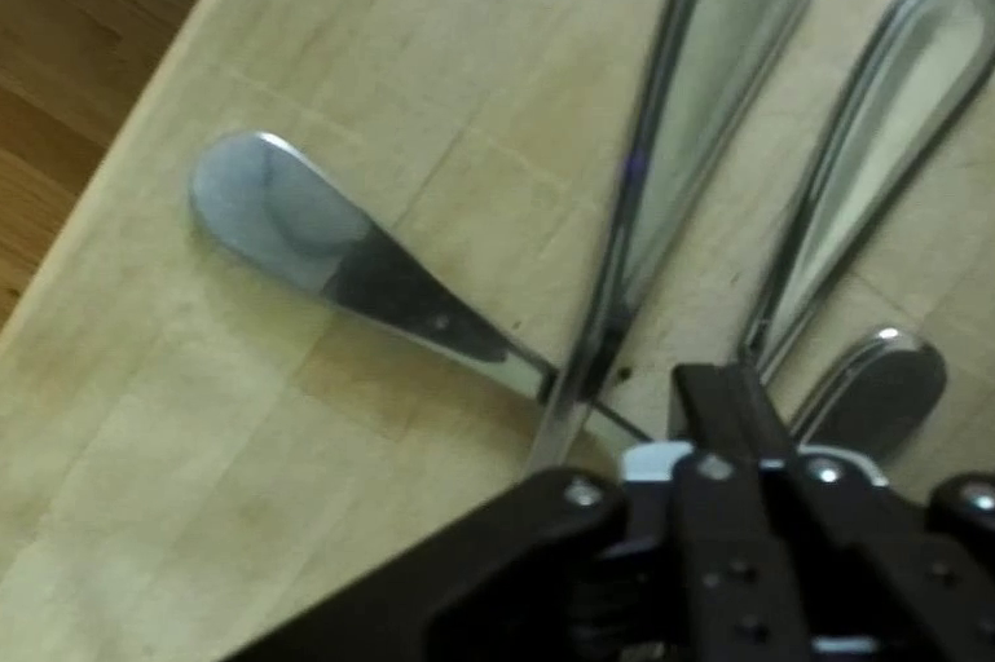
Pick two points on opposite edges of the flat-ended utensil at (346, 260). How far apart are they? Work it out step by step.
Physical span ≈ 7.2 cm
Edge pixels: (202, 155), (536, 400)
Span in the image = √((536 − 202)² + (400 − 155)²) = 414 px
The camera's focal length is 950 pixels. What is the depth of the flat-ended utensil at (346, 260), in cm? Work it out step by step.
Depth = focal length × physical span / span in the image = 950 × 7.2 / 414 = 16.5 cm
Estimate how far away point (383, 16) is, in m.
0.151
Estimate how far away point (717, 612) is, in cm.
9.1
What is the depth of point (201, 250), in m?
0.161
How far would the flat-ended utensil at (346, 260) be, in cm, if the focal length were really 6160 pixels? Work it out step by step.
Depth = focal length × physical span / span in the image = 6160 × 7.2 / 414 = 107.1 cm
